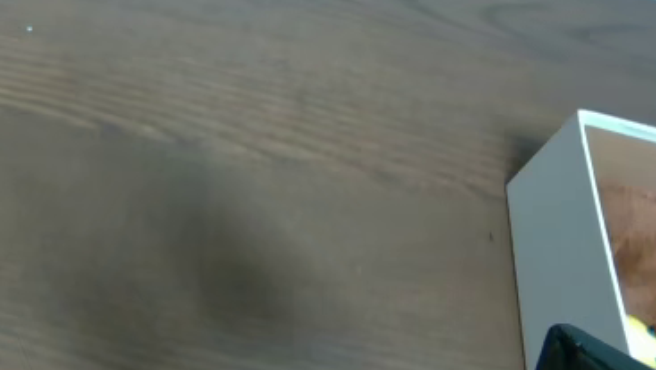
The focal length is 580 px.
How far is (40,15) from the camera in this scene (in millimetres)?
476

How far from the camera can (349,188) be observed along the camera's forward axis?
0.465 meters

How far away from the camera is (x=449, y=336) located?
41.9 cm

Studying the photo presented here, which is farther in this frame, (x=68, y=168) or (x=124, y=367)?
(x=68, y=168)

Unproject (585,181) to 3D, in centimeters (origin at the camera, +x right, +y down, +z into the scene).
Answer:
(16.4, -0.3, 39.9)

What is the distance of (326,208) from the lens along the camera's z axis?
1.473 feet

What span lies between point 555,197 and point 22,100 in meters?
0.403

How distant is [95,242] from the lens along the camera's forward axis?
14.99 inches

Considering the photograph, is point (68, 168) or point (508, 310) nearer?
point (68, 168)

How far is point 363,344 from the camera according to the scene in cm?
39.8

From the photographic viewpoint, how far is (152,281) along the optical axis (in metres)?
0.378

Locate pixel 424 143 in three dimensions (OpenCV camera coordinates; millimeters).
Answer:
(81, -36, 514)

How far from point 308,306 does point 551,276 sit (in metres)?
0.163

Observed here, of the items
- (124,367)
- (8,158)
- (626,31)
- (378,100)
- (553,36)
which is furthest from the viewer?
(626,31)

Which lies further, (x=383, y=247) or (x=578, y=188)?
(x=383, y=247)

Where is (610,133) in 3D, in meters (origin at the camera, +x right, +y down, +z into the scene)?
(0.198, -0.038, 0.439)

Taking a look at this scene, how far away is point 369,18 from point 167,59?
8.46 inches

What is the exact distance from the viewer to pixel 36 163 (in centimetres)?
39.9

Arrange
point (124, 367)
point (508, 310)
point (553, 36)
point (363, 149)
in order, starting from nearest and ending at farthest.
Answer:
point (124, 367), point (508, 310), point (363, 149), point (553, 36)

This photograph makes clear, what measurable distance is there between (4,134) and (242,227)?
191 mm

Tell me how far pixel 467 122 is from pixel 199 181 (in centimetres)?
25.3

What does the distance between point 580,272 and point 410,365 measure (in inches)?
4.75

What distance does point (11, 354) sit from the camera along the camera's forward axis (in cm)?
32.8
